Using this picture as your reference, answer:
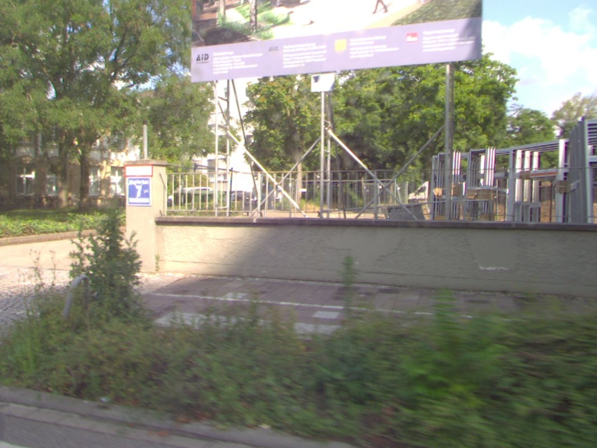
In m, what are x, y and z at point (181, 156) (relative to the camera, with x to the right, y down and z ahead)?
(-5.31, -2.96, 22.85)

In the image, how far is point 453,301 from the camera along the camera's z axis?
7.39 meters

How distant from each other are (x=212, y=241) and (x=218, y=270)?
19.7 inches

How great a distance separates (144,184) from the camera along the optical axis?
925 centimetres

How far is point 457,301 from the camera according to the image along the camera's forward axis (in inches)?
290

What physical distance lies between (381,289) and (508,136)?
78803 millimetres

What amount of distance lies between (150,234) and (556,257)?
21.4 feet

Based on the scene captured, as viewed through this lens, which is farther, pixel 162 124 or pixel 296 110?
pixel 296 110

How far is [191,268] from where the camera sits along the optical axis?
905cm

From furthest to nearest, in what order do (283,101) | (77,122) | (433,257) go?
(283,101)
(77,122)
(433,257)

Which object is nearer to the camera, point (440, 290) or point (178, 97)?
point (440, 290)

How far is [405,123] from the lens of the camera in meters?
35.3

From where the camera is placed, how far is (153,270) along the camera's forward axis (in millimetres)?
9300

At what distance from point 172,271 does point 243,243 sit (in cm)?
152

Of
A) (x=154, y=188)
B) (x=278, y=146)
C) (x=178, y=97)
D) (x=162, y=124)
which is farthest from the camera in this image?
(x=278, y=146)

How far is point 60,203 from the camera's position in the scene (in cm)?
3186

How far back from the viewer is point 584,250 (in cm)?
731

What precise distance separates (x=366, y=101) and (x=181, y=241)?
125 ft

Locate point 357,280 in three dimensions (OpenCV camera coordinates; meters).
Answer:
(0.91, 0.85, 8.23)

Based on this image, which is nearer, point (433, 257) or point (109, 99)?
point (433, 257)

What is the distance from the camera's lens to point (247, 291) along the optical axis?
7950 millimetres

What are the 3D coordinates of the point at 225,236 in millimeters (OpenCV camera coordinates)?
(-1283, 212, 8831)

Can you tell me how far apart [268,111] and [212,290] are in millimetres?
27824
